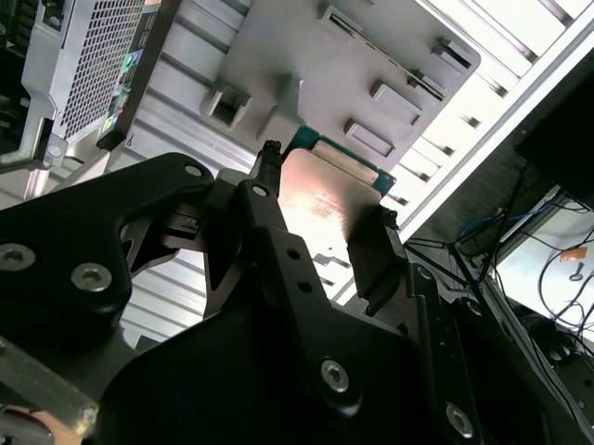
### What's the distance from my viewpoint to pixel 498,155? Give it in feet.
It's about 4.3 feet away.

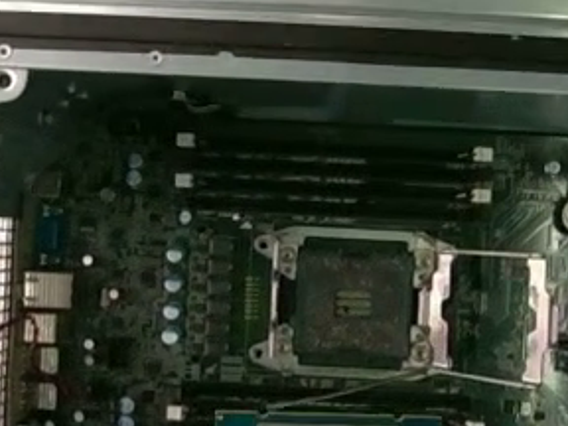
### What's the distance from my viewpoint to pixel 253,245? Give it in feet.
It's about 1.3 feet away.

